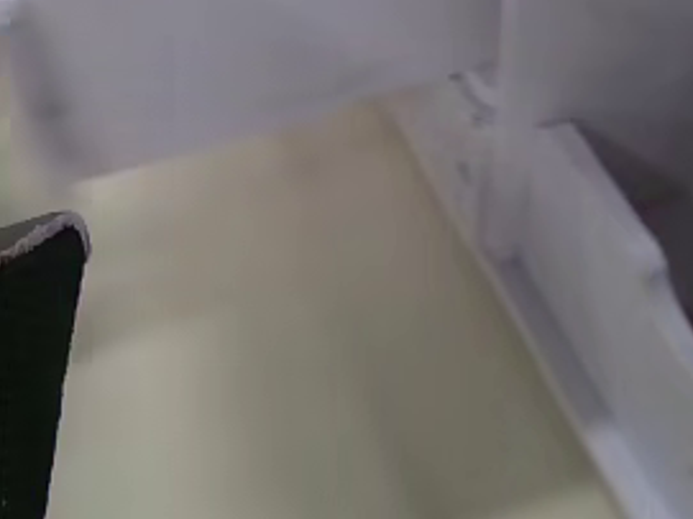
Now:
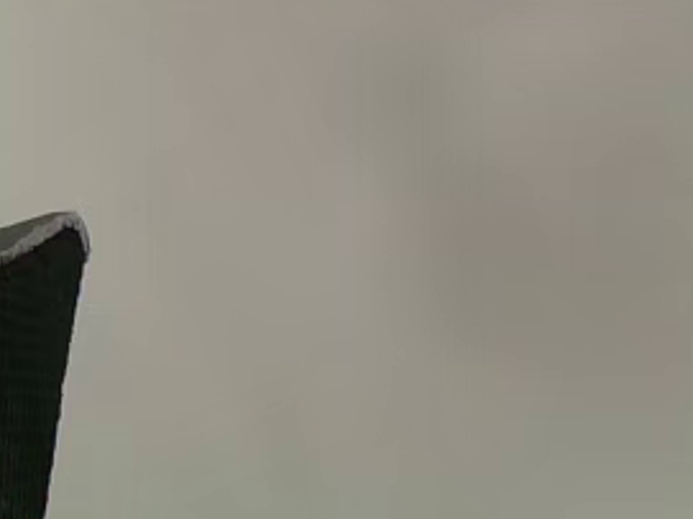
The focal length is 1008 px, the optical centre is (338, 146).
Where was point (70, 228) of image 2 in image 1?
on the gripper
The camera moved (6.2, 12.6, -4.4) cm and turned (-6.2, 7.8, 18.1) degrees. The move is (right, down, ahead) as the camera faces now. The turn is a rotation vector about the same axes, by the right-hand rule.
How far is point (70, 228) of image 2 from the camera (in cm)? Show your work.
Same point in image 1: it moves with the camera, so can't triangulate
Estimated depth ≈ 9.7 cm
